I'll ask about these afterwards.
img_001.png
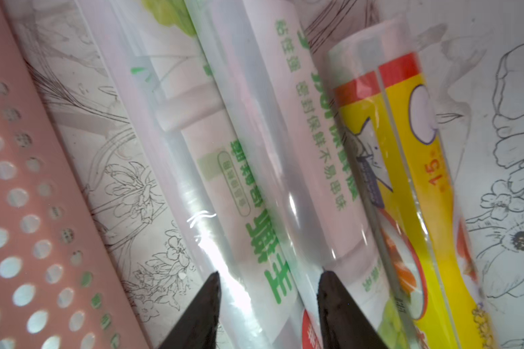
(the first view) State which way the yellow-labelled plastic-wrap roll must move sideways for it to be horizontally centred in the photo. left
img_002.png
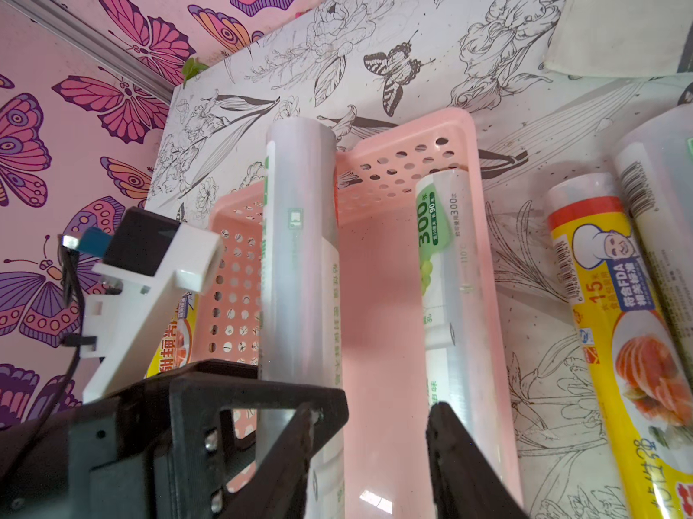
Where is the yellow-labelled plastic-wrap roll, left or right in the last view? right
